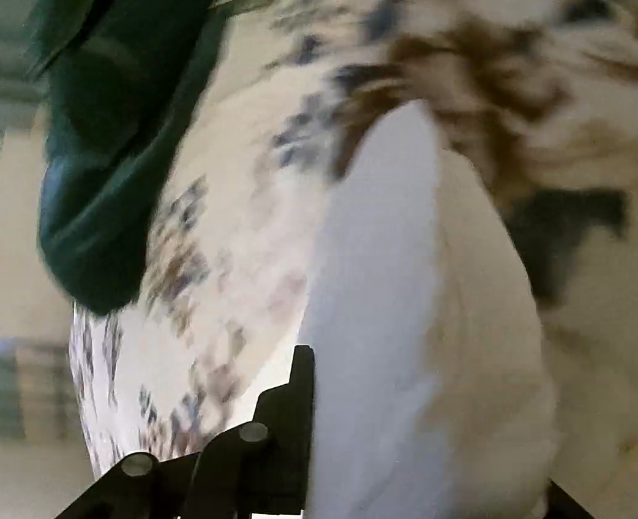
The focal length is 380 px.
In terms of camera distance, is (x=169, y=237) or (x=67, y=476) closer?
(x=169, y=237)

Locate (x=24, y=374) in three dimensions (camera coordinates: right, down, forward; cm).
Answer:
(-158.5, 61.5, 148.6)

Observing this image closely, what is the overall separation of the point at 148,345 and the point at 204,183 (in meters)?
0.266

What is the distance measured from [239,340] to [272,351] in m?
0.051

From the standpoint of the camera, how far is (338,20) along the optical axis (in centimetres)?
26.1

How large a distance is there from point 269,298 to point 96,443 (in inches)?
38.37

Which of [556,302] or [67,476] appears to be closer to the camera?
[556,302]

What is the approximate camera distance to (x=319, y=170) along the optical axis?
0.261 m

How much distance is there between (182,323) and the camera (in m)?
0.420

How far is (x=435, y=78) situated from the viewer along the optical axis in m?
0.185

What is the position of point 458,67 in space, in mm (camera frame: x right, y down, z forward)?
(75, -103, 173)

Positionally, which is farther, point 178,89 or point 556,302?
point 178,89

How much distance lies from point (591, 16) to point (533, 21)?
1.26 inches

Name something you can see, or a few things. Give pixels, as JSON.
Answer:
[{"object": "dark green garment", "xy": [111, 102]}, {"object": "pants", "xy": [411, 366]}]

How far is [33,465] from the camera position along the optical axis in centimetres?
155.4

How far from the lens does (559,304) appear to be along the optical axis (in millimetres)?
125

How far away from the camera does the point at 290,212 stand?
28.4 centimetres

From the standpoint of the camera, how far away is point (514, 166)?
0.480 ft
